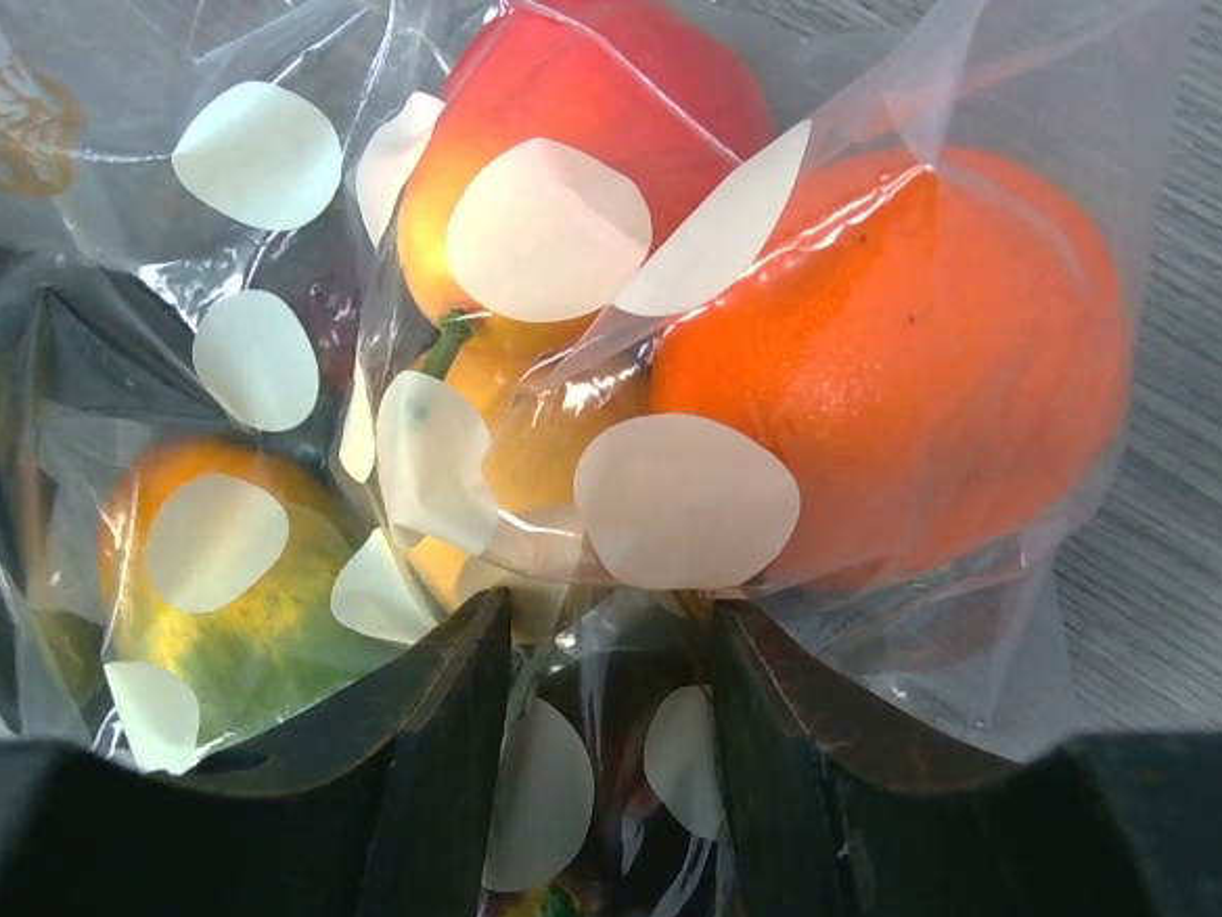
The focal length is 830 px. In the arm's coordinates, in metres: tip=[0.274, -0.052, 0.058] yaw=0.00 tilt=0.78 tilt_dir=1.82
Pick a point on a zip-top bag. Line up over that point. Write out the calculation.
Zip-top bag: at (685, 505)
Going straight down, the gripper lands at: (608, 610)
Offset right in the picture ≈ 0.020 m
Offset up in the picture ≈ 0.024 m
Picture right, in the arm's axes = (cos(yaw), sin(yaw)) = (cos(0.00), sin(0.00)) = (1.000, 0.000)
Picture up, in the arm's axes = (-sin(yaw), cos(yaw)) = (0.000, 1.000)
Move = offset right × picture right + offset up × picture up = 0.020 × (1.000, 0.000) + 0.024 × (0.000, 1.000) = (0.020, 0.024) m
New position = tip + move = (0.274, -0.052) + (0.020, 0.024) = (0.294, -0.028) m
Distance to move = √(0.020² + 0.024²) = 0.031 m
Lined up before moving (within 0.02 m)? 0.031 ≥ 0.02, so no
